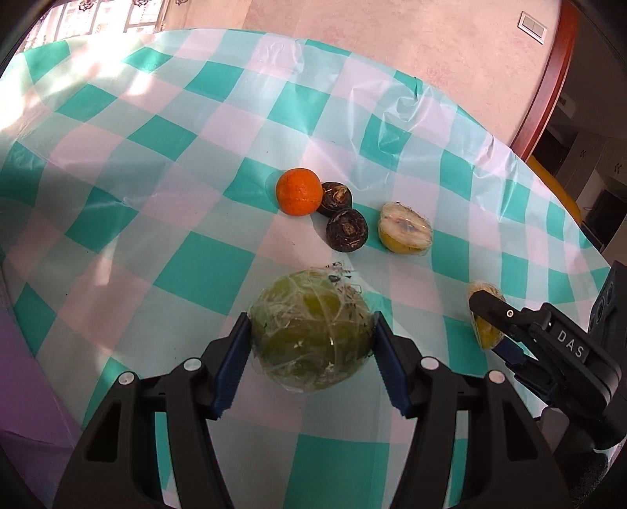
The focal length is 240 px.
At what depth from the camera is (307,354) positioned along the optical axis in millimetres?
87

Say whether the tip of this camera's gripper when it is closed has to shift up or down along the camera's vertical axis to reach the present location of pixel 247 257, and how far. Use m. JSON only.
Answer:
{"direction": "up", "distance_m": 0.035}

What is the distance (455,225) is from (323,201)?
0.559 feet

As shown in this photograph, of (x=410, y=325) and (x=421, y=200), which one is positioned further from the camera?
(x=421, y=200)

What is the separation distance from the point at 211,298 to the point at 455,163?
314 mm

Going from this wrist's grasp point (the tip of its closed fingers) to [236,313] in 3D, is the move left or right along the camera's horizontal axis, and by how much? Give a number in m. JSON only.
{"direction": "left", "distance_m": 0.047}

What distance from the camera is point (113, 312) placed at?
109mm

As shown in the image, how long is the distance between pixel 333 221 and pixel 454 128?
21.4 centimetres

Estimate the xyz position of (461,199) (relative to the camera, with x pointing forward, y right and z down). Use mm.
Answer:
(264, 192, -74)

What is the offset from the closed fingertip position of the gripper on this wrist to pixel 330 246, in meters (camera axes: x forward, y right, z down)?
(0.078, 0.016, -0.044)

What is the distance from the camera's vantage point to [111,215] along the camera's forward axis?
5.85 inches

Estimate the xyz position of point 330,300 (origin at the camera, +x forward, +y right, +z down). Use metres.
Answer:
(0.099, 0.007, 0.018)

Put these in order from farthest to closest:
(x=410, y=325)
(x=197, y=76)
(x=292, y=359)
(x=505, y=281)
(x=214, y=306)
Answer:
(x=505, y=281)
(x=197, y=76)
(x=410, y=325)
(x=214, y=306)
(x=292, y=359)

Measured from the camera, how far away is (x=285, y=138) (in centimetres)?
24.3

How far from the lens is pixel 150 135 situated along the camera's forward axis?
6.49 inches

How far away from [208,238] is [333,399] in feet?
0.47

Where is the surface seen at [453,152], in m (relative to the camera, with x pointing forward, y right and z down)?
(0.253, 0.183, -0.136)

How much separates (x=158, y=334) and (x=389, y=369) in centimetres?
12.3

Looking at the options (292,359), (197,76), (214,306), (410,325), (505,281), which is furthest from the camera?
(505,281)

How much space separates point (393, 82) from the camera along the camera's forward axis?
0.21 meters

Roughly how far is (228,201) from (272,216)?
0.145 feet

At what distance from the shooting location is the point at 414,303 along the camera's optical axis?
0.634 feet

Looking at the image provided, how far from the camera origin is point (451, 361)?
0.16m

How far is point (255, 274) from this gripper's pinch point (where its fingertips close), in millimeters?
58

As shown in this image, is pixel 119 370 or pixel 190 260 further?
pixel 190 260

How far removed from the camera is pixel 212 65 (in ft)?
0.69

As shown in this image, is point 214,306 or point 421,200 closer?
point 214,306
